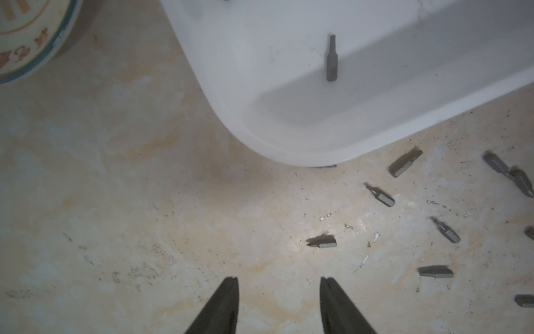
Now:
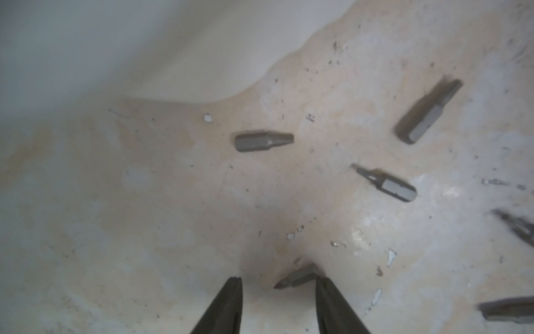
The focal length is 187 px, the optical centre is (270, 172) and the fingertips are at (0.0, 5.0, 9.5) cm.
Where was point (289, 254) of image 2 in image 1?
[320, 229]
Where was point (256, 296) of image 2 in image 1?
[294, 253]
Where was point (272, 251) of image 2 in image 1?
[310, 226]
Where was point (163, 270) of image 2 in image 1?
[236, 231]
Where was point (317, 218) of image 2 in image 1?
[339, 210]
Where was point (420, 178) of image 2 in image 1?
[397, 195]
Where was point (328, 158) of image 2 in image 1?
[351, 177]
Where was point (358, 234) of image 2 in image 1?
[361, 222]
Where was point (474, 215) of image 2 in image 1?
[421, 218]
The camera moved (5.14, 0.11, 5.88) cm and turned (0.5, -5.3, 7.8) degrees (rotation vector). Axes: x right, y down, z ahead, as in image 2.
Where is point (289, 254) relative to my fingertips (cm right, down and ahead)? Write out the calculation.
Same point in image 1: (320, 229)
Lens distortion: small
Corrected for the turn = (320, 229) rotated by (-0.5, 5.3, -7.8) degrees = (347, 224)
Shift in x = 347 - 289 = 58 px
Pixels from centre = 347 - 270 = 77 px
Depth = (focal length * move right - pixels from centre * move ahead) / shift = (187 * 5.14 - 77 * 5.88) / 58 = (961.18 - 452.76) / 58 = 508.42 / 58 = 8.8 cm
Right of the camera ≈ 0.9 cm
Down from the camera ≈ 3.6 cm
Offset = (right, down, depth) - fingertips = (0.9, 3.6, 8.8) - (0.0, 5.0, 9.5) = (0.9, -1.4, -0.7) cm
Between the fingers? maybe
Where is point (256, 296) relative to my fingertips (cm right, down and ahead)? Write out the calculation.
Same point in image 1: (294, 253)
Lens distortion: small
Corrected for the turn = (294, 253) rotated by (-0.5, 5.3, -7.8) degrees = (323, 251)
Shift in x = 323 - 256 = 67 px
Pixels from centre = 323 - 270 = 53 px
Depth = (focal length * move right - pixels from centre * move ahead) / shift = (187 * 5.14 - 53 * 5.88) / 67 = (961.18 - 311.64) / 67 = 649.54 / 67 = 9.7 cm
Right of the camera ≈ -0.7 cm
Down from the camera ≈ 6.0 cm
Offset = (right, down, depth) - fingertips = (-0.7, 6.0, 9.7) - (0.0, 5.0, 9.5) = (-0.7, 1.0, 0.2) cm
Between the fingers? yes
